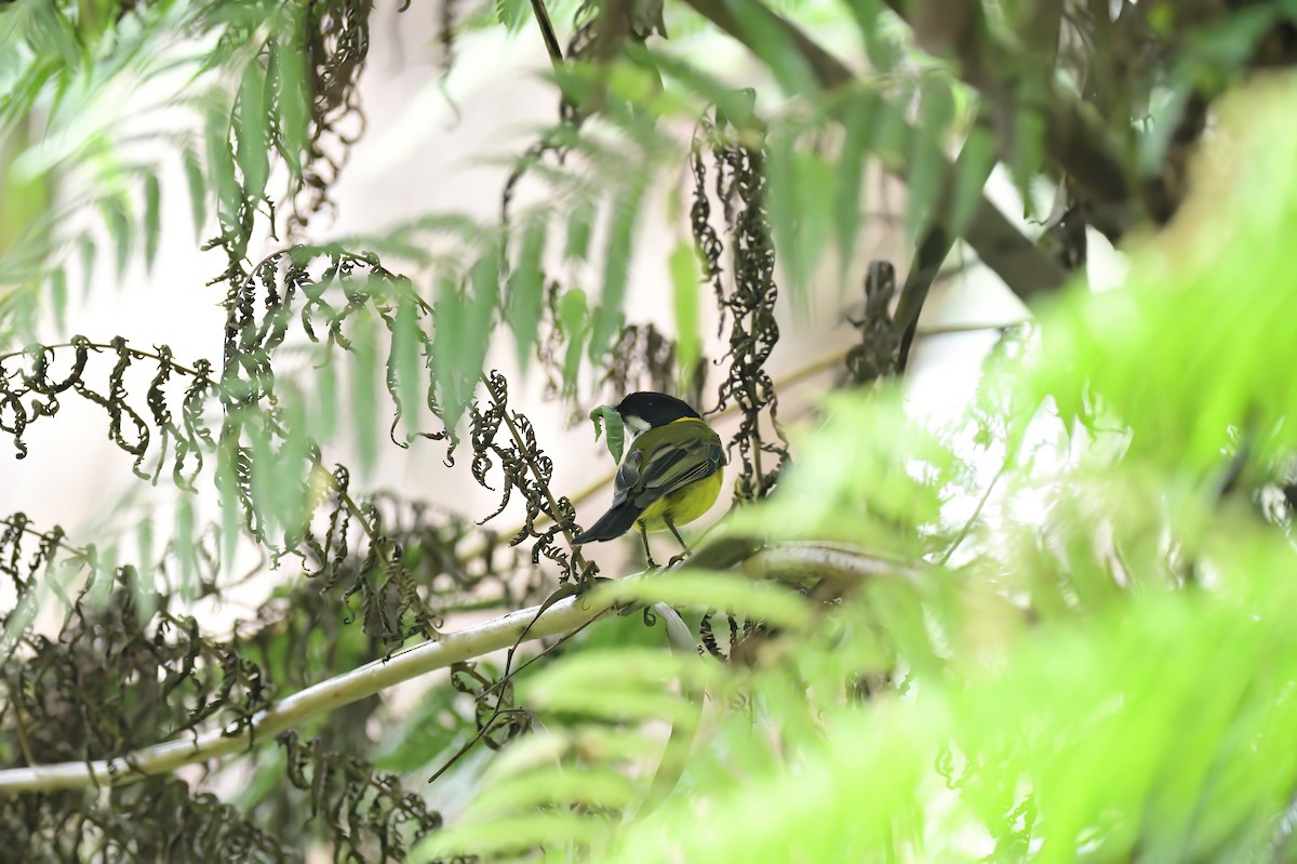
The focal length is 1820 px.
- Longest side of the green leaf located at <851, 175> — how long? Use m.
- 0.082 m
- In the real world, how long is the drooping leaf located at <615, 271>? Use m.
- 0.077 m
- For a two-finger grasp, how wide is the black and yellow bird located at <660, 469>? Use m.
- 0.049 m
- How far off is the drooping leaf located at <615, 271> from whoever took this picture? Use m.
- 0.759 m
